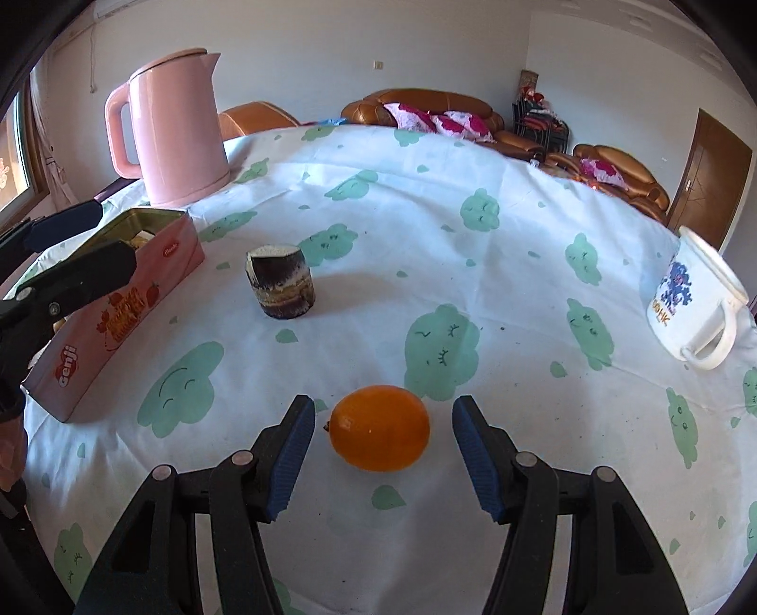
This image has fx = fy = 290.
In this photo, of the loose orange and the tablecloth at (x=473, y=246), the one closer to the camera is the loose orange.
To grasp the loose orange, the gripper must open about 42 mm.
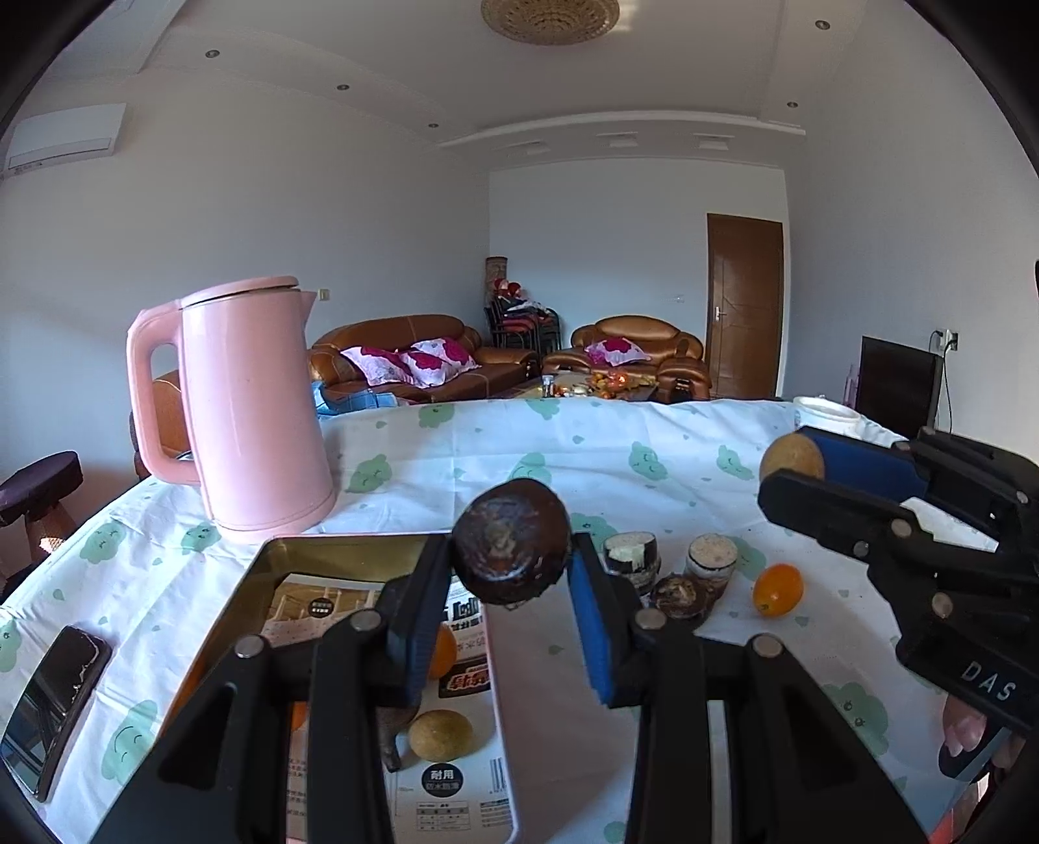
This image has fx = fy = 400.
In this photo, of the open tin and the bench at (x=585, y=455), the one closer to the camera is the open tin.
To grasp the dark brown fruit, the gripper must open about 37 mm.
